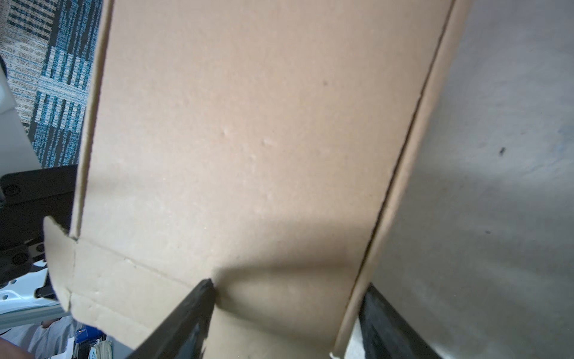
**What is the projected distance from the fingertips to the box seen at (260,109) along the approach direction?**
It's 0.024 metres.

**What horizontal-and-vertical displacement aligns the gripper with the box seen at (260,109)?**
About 0.008 metres to the left and 0.074 metres up.

